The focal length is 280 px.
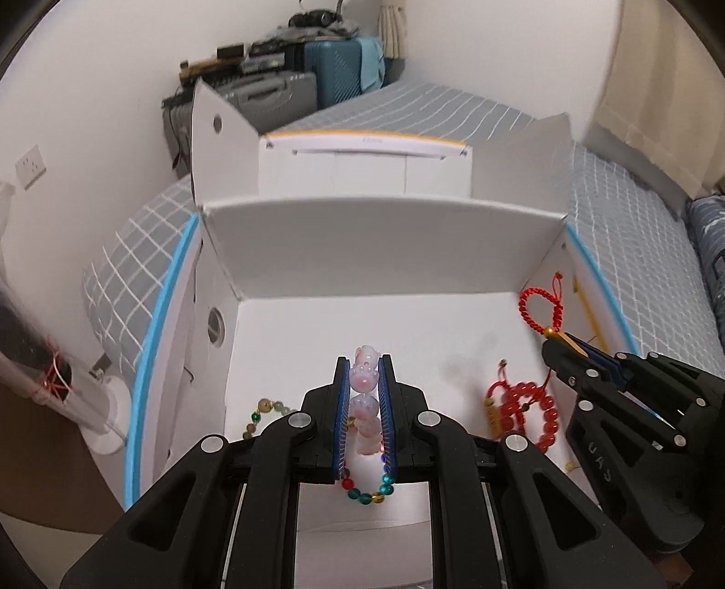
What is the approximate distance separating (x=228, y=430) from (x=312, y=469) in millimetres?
190

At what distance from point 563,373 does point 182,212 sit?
491 millimetres

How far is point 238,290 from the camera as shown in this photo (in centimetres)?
26.7

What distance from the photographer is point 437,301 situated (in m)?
0.296

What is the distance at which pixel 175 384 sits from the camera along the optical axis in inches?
5.43

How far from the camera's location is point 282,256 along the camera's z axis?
0.777 feet

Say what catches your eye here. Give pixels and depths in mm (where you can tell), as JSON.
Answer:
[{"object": "pink bead bracelet", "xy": [365, 382]}, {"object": "white box", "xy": [379, 237], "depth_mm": 231}]

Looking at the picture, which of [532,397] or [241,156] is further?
[241,156]

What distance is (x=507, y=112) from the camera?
2.688ft

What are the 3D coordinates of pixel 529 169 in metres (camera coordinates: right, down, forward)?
(0.200, -0.151, 0.273)

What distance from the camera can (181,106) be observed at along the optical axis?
0.497 metres

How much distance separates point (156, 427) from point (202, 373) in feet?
0.245

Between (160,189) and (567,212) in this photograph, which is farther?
(160,189)

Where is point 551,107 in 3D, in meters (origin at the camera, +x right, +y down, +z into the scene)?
(0.747, -0.747, 0.751)

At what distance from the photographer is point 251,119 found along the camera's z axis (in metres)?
0.613

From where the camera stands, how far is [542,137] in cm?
24.0

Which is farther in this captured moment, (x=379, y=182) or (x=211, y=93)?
(x=379, y=182)

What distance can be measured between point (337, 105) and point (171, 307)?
87.8 centimetres
